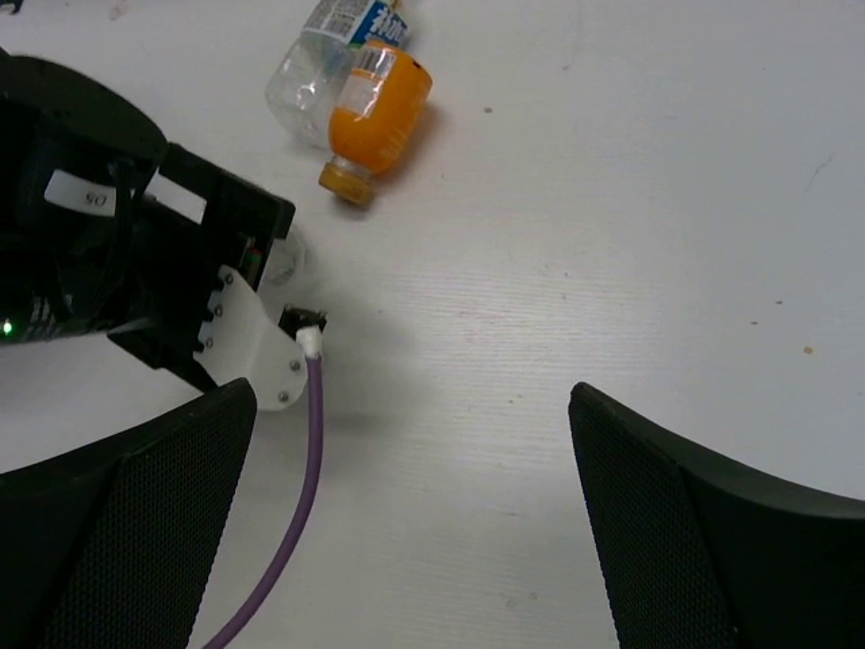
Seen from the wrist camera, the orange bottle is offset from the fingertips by 0.04 m to the left.
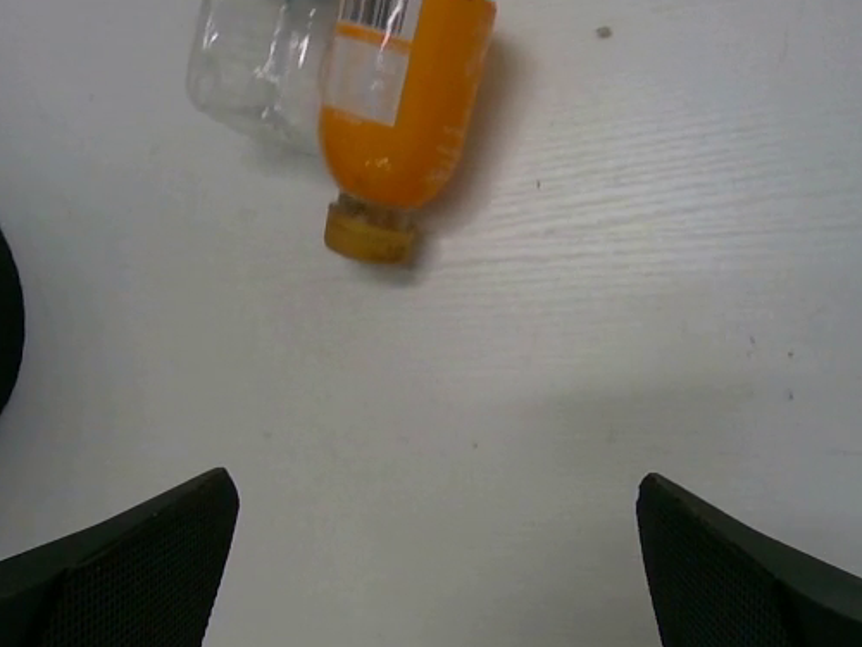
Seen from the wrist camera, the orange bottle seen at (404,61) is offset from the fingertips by 0.02 m to the left.
